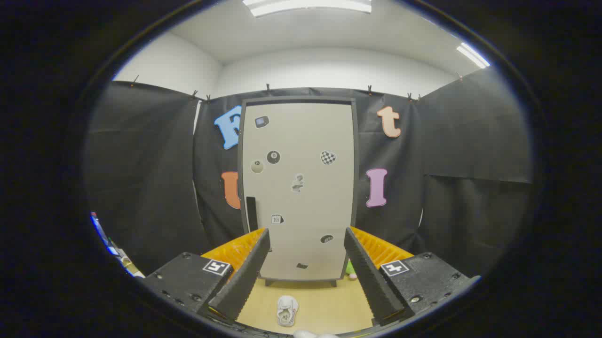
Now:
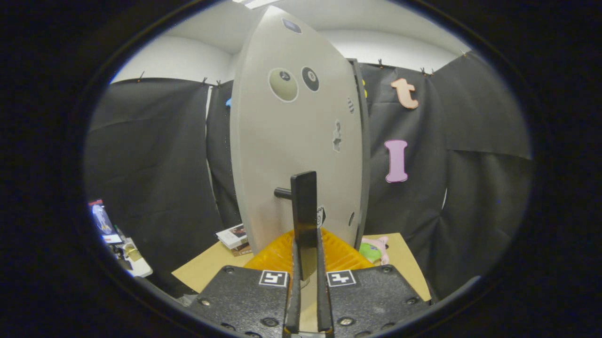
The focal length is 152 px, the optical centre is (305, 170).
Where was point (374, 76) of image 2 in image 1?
[363, 103]
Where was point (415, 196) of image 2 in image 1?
[394, 217]
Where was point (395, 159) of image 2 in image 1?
[375, 187]
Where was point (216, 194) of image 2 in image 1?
[200, 212]
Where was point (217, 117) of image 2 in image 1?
[205, 134]
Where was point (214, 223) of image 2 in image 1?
[200, 241]
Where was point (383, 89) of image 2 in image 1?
[369, 118]
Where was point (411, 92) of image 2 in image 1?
[395, 120]
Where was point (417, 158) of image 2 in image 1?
[397, 183]
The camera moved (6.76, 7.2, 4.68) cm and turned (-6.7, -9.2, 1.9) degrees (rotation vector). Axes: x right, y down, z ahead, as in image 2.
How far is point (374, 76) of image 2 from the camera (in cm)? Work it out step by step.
Match in image 1: (363, 103)
Lens distortion: too large to triangulate
Depth ≈ 76.8 cm
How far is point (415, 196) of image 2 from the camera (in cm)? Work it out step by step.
Match in image 1: (394, 217)
Lens distortion: too large to triangulate
Depth ≈ 82.7 cm
